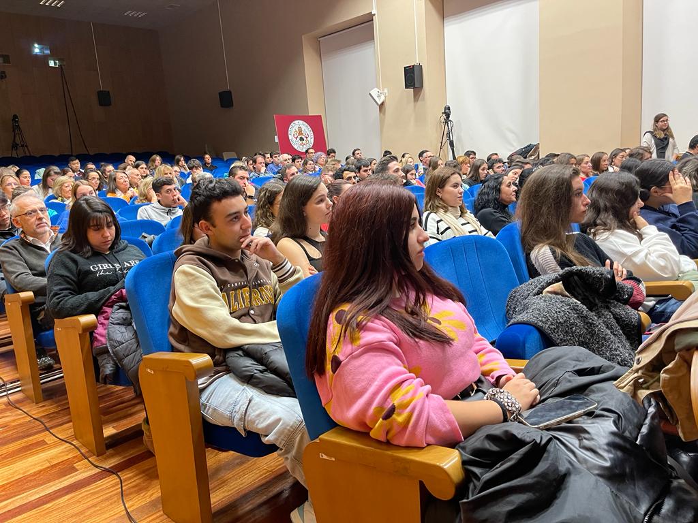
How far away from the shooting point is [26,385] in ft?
8.74

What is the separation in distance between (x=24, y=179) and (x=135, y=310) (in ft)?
19.1

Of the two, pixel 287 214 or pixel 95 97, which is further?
pixel 95 97

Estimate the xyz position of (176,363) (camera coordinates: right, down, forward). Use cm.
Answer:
(-46, 27, 146)

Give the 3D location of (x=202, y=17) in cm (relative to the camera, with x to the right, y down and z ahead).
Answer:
(-349, -583, 1308)

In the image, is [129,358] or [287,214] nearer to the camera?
[129,358]

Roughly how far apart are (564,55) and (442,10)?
2.61m

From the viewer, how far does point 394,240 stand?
1.15 metres

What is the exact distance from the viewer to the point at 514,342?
1588 mm

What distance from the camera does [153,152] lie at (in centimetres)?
1428

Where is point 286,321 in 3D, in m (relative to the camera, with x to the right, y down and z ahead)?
(-0.13, 0.13, 1.18)

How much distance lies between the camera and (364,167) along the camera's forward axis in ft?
20.6

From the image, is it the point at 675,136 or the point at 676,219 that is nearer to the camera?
the point at 676,219

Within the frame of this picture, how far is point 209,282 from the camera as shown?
1611 mm

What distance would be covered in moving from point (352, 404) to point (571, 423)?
1.39 ft

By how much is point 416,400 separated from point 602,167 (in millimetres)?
5477

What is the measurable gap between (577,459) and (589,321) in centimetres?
78

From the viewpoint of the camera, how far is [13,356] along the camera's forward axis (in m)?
3.30

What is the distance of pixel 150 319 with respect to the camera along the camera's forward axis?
1.66m

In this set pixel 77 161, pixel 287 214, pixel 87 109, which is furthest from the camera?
pixel 87 109

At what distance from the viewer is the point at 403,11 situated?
9227 mm

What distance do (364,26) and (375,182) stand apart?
1000 cm

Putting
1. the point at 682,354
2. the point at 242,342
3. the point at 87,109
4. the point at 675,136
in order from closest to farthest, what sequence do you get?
the point at 682,354 → the point at 242,342 → the point at 675,136 → the point at 87,109
